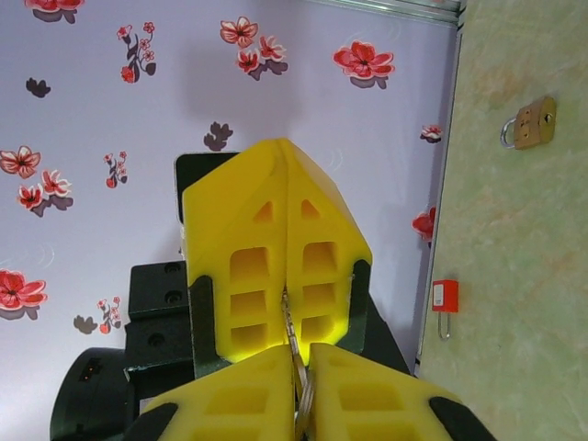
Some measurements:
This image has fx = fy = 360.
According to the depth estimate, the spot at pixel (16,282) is 0.63 metres from the camera.
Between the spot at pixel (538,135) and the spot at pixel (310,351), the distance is 0.40 metres.
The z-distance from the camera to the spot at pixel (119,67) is 0.64 metres.
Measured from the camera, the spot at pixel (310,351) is 0.08 metres away.
